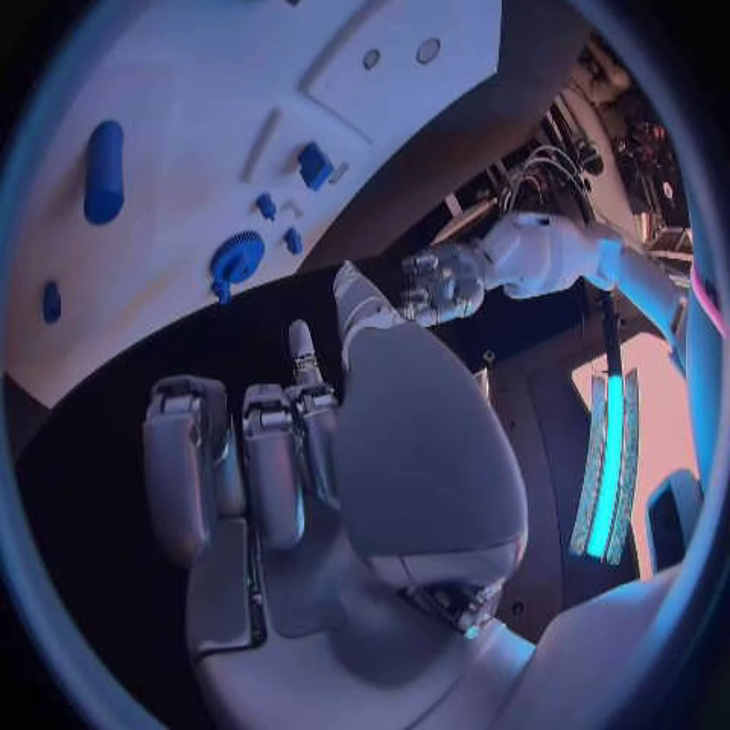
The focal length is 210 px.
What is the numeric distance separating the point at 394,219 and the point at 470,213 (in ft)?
3.978

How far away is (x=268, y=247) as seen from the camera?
0.223 m

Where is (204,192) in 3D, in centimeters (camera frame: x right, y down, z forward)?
(-10.6, -9.5, 9.7)

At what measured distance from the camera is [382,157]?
0.192m

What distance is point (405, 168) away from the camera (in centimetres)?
24.4

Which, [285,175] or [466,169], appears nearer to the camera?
[285,175]

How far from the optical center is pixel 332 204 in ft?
0.769

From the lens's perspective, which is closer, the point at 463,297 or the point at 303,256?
the point at 463,297

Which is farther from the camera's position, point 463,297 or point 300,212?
point 463,297

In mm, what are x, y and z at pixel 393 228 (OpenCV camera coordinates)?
(94, -302, 520)

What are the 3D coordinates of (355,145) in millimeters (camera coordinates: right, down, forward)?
(-4, -163, 149)

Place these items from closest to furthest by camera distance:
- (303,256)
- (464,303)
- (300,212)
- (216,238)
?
(216,238), (300,212), (464,303), (303,256)

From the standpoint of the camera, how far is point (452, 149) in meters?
0.246

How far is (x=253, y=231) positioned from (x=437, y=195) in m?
0.484

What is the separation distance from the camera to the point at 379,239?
1.762 ft

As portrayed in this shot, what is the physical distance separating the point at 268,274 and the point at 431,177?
1.078ft

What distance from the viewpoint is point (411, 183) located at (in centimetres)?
30.3

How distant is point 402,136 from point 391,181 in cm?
9.7

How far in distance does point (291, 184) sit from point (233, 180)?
0.175ft

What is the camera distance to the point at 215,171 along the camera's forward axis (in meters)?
0.091

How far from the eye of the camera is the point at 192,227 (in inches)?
4.43

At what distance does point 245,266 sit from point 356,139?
151mm

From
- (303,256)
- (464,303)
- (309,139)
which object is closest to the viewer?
(309,139)
